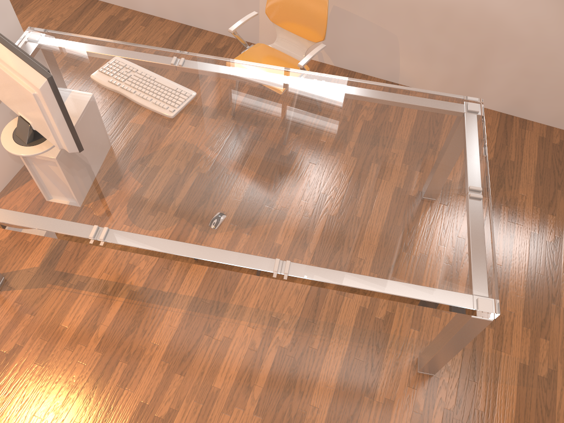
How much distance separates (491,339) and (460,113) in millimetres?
1119

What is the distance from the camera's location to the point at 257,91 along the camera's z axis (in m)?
2.24

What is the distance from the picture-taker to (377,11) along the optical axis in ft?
10.1

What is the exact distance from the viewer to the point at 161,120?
211 centimetres

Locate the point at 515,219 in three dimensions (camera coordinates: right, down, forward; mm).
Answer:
(1356, 46, 2833)

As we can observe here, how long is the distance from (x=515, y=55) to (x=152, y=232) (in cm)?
247

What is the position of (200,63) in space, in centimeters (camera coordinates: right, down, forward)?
(-39, -71, 233)

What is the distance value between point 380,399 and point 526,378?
0.72 metres

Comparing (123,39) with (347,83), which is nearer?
(347,83)

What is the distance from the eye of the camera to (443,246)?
1.82 metres

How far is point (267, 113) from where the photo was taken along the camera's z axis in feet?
7.10

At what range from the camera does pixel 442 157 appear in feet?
6.80

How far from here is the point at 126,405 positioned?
2157mm

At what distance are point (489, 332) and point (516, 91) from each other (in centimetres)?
164

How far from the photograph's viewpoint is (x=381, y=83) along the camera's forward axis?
2.31 m

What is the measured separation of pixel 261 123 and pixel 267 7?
3.40 ft

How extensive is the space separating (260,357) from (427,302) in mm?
933

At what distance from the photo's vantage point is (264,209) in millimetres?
1877

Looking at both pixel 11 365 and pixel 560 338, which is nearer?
pixel 11 365

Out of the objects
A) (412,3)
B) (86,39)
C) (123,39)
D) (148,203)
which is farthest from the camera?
(123,39)

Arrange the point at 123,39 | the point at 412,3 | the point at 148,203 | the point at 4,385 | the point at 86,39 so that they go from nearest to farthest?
the point at 148,203, the point at 4,385, the point at 86,39, the point at 412,3, the point at 123,39

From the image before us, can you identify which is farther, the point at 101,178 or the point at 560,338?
the point at 560,338

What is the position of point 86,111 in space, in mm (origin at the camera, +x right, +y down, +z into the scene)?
(-848, -433, 2116)
